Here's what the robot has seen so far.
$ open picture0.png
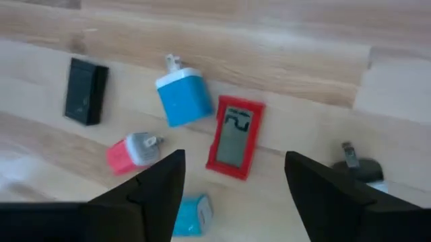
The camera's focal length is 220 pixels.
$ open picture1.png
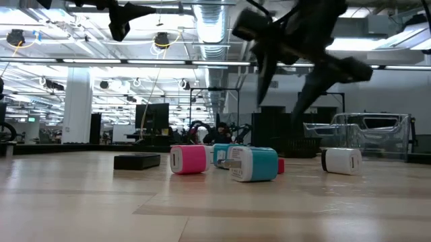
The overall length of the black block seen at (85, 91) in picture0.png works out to 6 cm.
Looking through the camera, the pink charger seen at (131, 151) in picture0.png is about 18 cm away.
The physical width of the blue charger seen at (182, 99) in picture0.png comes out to 4 cm.
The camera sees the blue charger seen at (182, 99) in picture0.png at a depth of 16 cm.
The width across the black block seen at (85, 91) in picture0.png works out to 4 cm.
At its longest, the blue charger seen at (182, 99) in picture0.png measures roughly 6 cm.
